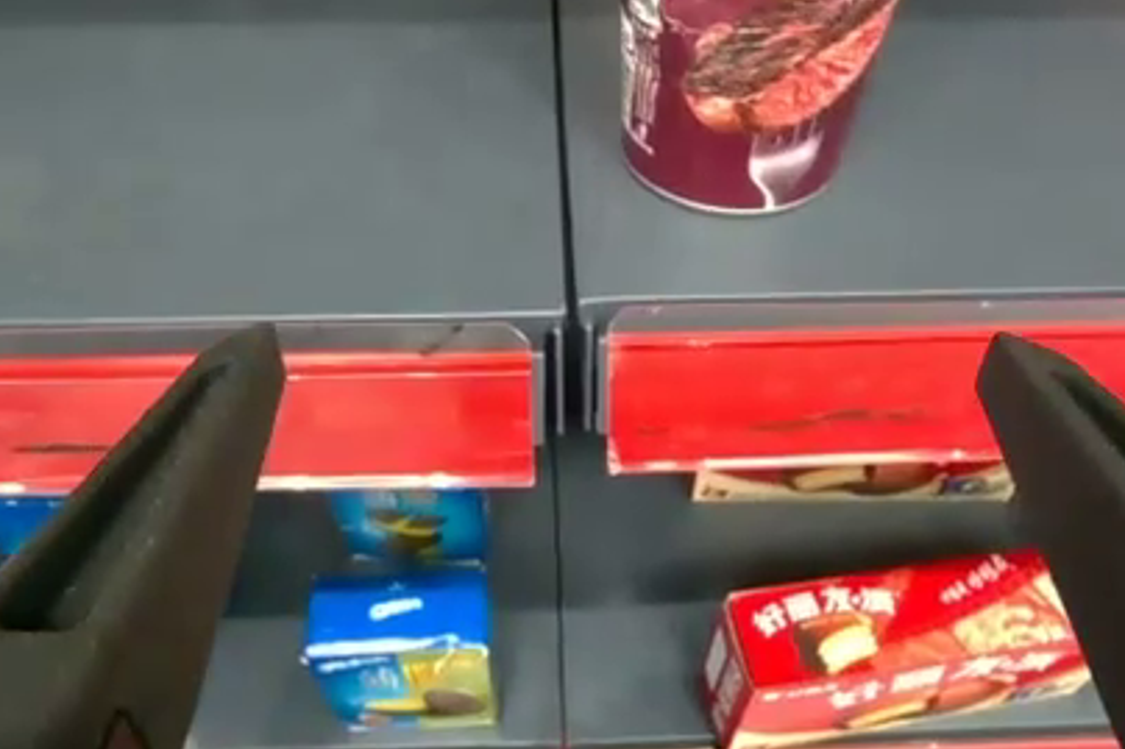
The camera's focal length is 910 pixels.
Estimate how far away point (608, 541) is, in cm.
61.4
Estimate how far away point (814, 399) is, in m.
0.241
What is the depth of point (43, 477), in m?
0.254
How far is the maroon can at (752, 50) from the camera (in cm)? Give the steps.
True span: about 6.5 cm
Opposite edges: (619, 50), (878, 50)
Span in the image = 878 - 619 = 259 px
Depth = focal length * true span / span in the image = 910 * 6.5 / 259 = 22.8 cm
